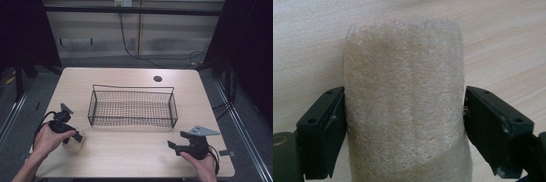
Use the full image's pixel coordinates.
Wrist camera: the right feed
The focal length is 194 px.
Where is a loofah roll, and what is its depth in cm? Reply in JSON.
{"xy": [405, 110], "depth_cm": 6.5}
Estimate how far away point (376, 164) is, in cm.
7.1
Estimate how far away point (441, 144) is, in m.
0.07
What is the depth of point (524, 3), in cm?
15.6
